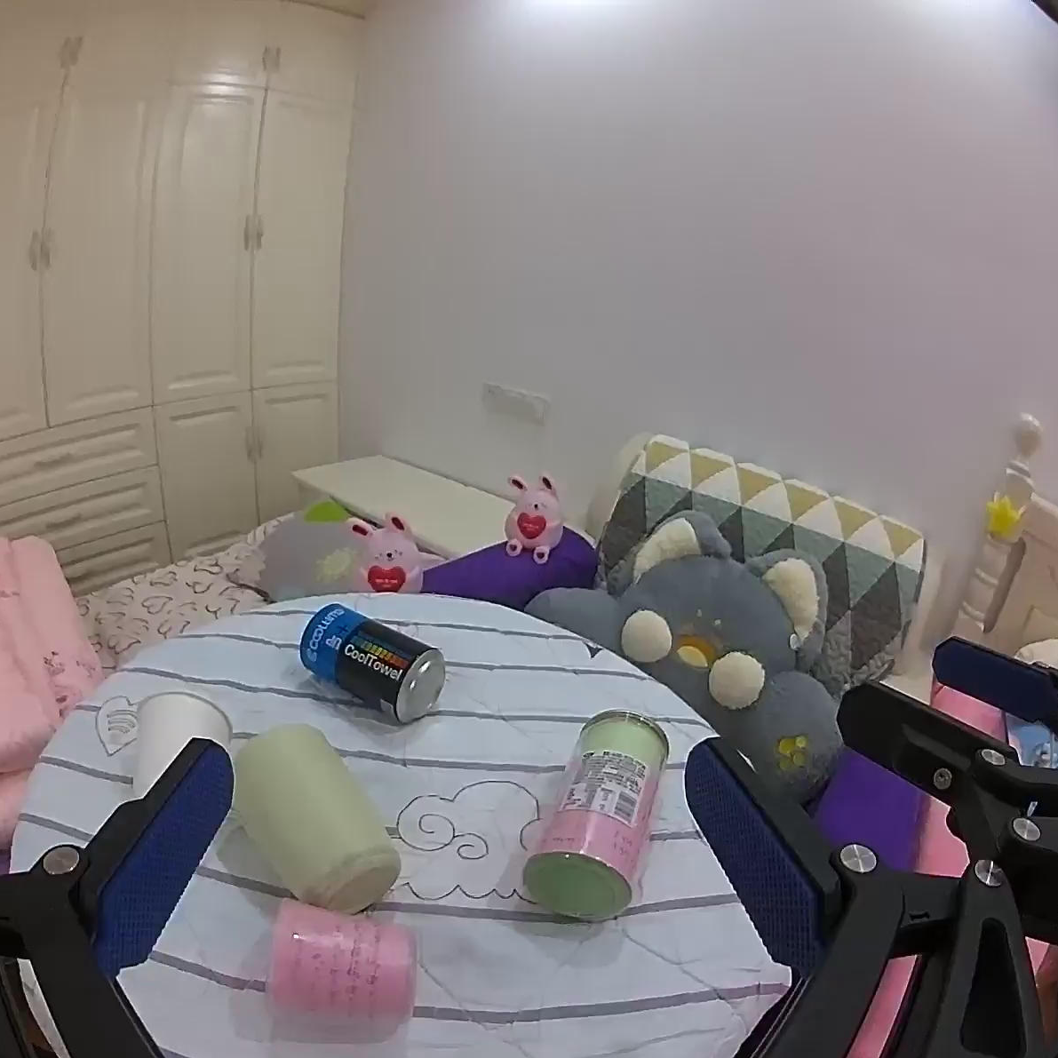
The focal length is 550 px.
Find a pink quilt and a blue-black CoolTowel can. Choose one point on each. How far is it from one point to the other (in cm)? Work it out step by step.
Pink quilt: at (20, 656), depth ≈ 73.7 cm
Blue-black CoolTowel can: at (385, 667), depth ≈ 41.3 cm
Gap across the image ≈ 71.5 cm
Depth gap = 73.7 - 41.3 = 32.4 cm
Straight-line distance = √(gap across the image² + depth gap²) = √(71.5² + 32.4²) = 78.5 cm
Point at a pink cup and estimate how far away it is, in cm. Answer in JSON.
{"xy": [341, 968], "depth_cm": 19.9}
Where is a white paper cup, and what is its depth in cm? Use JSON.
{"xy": [168, 719], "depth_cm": 31.8}
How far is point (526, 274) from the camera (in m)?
1.356
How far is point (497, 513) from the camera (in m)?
1.575
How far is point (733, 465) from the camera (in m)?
1.029
